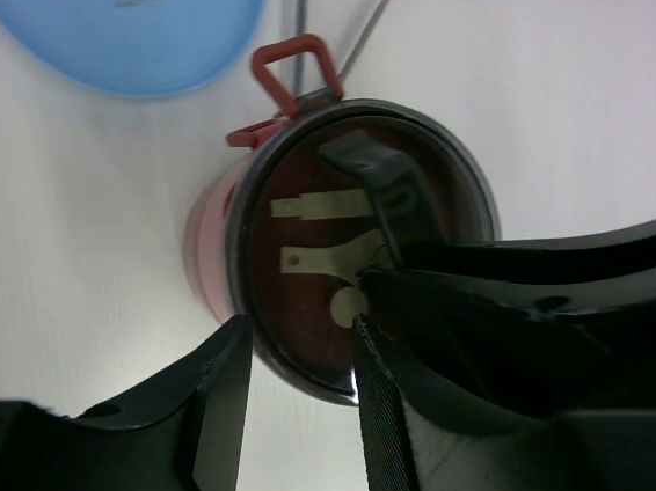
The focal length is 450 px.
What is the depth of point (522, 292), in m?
0.135
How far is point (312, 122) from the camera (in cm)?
19.5
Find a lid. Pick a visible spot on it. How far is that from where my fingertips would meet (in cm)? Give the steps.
Where the fingertips would meet: at (298, 325), depth ≈ 14.9 cm
Lid: at (139, 43), depth ≈ 33.0 cm
Ahead = object depth − fingertip depth = 33.0 − 14.9 = 18.1 cm
Right of the fingertips ≈ -11.6 cm
Down from the fingertips ≈ -18.4 cm
Straight-line distance = √(ahead² + right² + down²) = √(18.1² + (-11.6)² + (-18.4)²) = 28.3 cm
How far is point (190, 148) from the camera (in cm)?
35.2
